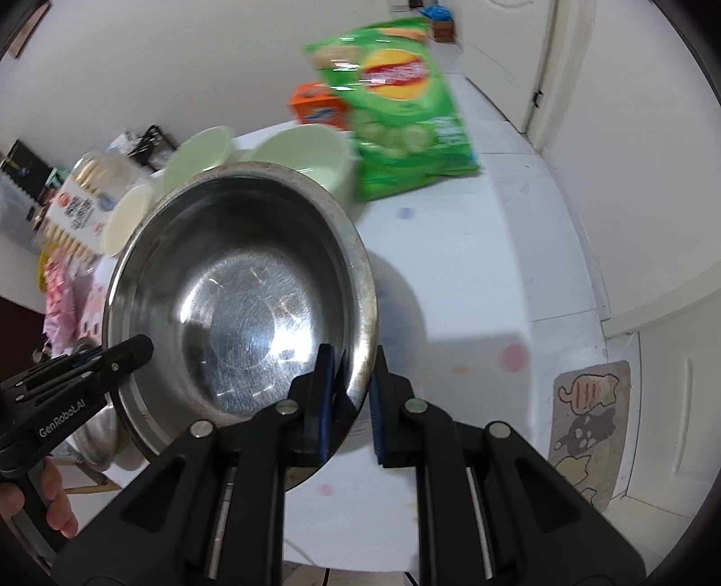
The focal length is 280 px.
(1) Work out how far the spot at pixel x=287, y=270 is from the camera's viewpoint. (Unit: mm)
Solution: 163
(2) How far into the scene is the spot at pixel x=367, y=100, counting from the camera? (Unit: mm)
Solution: 205
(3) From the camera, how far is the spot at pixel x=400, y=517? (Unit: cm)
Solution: 16.5
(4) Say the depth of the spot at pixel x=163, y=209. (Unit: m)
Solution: 0.138
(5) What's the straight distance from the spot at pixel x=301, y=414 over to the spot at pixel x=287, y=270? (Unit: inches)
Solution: 4.0
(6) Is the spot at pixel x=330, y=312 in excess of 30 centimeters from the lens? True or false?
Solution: False.
